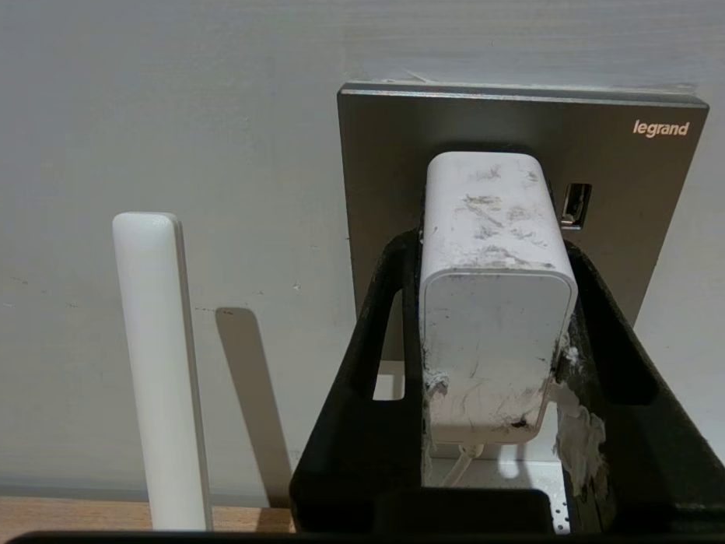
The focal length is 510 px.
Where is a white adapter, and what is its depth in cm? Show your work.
Location: (499, 285)
Edge pixels: (419, 298), (576, 298)
Size in pixels = 576 - 419 = 157 px
Physical size ~ 2.9 cm
Depth = focal length * physical size / size in pixels = 510 * 2.9 / 157 = 9.4 cm
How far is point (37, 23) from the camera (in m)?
0.124
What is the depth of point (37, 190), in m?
0.147
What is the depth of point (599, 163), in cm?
12.8
